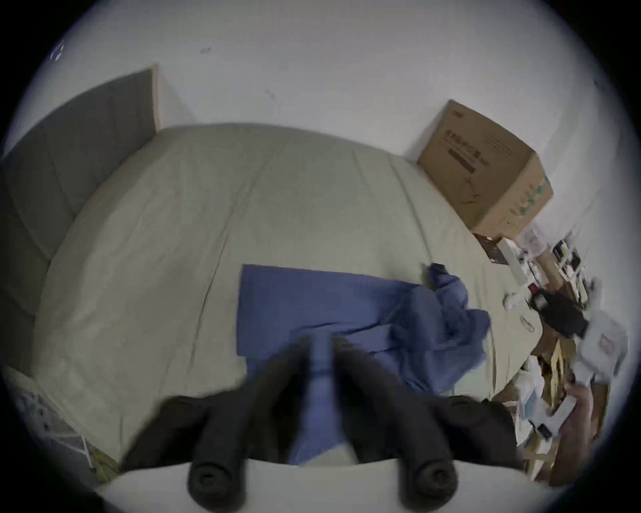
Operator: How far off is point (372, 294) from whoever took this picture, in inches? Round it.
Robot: Roughly 13 inches.
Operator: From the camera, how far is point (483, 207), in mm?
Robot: Roughly 618 millimeters from the viewpoint.
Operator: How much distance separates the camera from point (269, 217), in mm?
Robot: I'd say 382 millimeters.
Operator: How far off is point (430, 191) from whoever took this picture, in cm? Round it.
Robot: Its depth is about 77 centimeters.
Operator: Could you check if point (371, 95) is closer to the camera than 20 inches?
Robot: Nope.
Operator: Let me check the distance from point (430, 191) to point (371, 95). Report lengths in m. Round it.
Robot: Roughly 0.56 meters.
